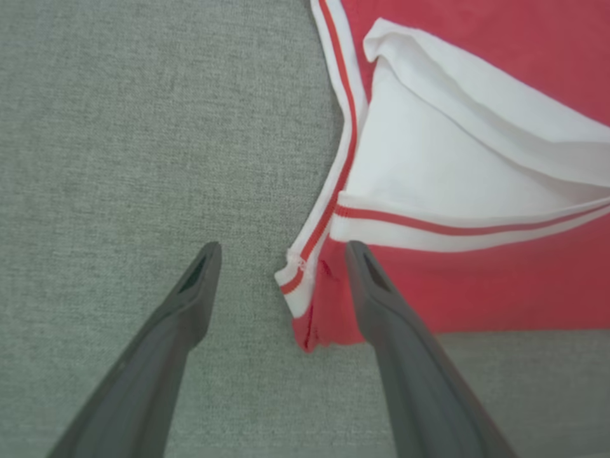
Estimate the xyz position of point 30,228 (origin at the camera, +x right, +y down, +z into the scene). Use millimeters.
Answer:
(-103, 0, 105)

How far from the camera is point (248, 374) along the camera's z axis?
0.114 metres

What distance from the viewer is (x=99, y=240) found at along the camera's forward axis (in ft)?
0.362

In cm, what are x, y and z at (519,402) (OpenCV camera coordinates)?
(9.8, 7.9, 14.1)

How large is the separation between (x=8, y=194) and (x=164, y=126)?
65mm

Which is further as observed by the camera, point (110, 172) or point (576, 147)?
point (576, 147)

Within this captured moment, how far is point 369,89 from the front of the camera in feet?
0.478

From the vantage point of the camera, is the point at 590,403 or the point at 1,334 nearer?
the point at 1,334

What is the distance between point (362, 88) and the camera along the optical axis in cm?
14.5

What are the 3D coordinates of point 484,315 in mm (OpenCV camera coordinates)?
(79, 38, 139)

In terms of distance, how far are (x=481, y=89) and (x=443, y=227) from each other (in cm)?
7.2

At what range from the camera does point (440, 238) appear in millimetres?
135

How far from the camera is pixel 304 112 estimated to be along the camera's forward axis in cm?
14.2

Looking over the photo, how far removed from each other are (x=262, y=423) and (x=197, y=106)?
133mm

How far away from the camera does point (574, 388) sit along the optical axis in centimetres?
14.8

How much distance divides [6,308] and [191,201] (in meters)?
0.077

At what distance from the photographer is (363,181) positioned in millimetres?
133

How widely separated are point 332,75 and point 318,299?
10.3cm

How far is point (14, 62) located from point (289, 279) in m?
0.149

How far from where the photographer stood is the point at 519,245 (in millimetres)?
144

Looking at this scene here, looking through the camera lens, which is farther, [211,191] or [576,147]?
[576,147]
